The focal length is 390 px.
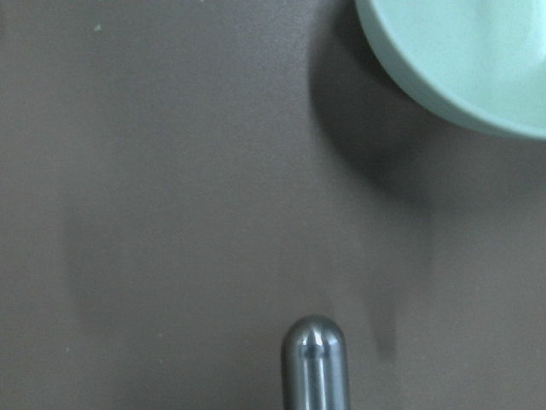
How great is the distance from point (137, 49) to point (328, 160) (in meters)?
0.097

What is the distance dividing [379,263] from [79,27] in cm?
16.8

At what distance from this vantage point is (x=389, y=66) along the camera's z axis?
0.138m

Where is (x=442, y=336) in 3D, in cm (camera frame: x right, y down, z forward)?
(7.5, 5.9, 17.7)

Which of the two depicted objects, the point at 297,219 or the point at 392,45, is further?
the point at 297,219

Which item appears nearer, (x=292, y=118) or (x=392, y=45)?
(x=392, y=45)

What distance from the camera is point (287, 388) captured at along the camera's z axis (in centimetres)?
16.3

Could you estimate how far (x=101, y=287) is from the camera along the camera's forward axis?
0.172m

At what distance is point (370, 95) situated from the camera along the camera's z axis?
0.579ft

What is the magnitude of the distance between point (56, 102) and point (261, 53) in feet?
0.302

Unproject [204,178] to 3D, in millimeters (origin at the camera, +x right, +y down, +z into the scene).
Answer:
(-31, -11, 174)

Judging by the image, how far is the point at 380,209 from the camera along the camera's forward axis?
0.579 ft

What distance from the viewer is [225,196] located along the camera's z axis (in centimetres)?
17.4

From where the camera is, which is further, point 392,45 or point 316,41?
point 316,41

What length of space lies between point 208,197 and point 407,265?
94 millimetres

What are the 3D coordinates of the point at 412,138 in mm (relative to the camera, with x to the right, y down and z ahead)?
(62, -29, 177)

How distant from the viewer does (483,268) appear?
178 mm

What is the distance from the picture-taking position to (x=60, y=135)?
172 millimetres

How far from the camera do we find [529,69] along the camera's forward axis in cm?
17.0

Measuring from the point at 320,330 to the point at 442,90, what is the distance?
10.0 cm

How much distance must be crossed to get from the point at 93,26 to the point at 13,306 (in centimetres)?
12.7
